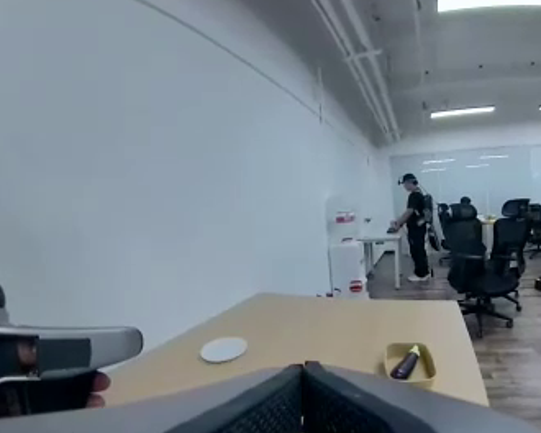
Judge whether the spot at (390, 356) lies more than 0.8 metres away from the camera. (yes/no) No
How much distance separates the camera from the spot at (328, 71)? 2.59 metres
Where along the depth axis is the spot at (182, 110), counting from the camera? 1.00 metres
